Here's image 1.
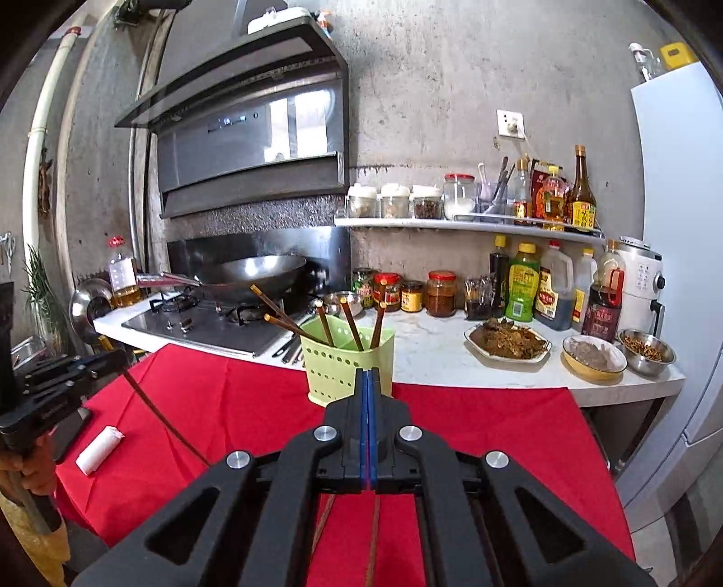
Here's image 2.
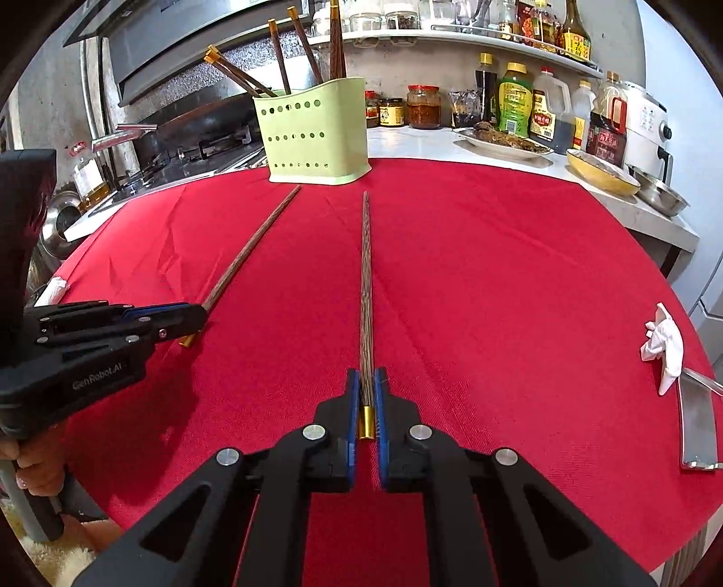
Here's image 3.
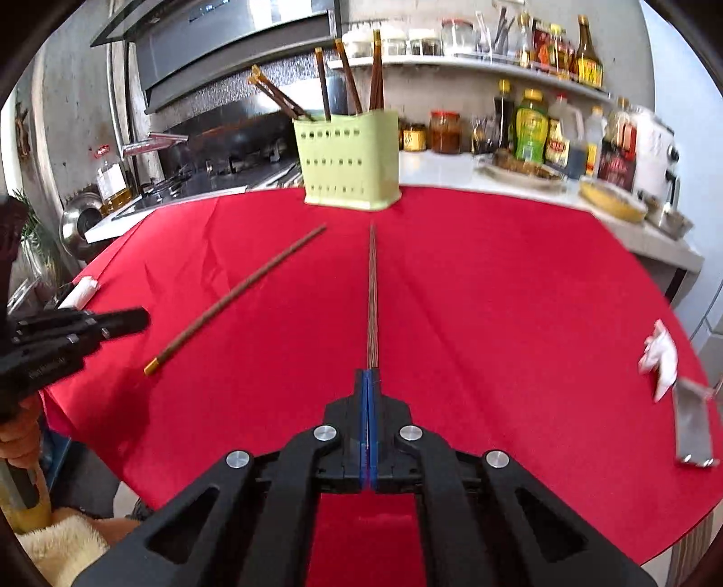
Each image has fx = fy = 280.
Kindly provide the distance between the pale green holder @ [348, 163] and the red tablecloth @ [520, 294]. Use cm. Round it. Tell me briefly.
Close to 26 centimetres.

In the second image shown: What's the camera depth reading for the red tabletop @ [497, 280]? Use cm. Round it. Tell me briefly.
I'd say 18 centimetres.

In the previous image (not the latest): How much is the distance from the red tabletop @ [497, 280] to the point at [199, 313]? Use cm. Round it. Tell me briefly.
20 centimetres

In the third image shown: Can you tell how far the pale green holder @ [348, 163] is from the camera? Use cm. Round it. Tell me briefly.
About 33 centimetres from the camera.

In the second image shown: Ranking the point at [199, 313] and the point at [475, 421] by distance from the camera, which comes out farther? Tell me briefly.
That's the point at [199, 313].

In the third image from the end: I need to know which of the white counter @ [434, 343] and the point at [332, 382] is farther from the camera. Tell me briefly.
That's the white counter @ [434, 343].

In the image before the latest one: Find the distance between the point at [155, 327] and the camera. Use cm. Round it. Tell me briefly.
Roughly 12 centimetres.

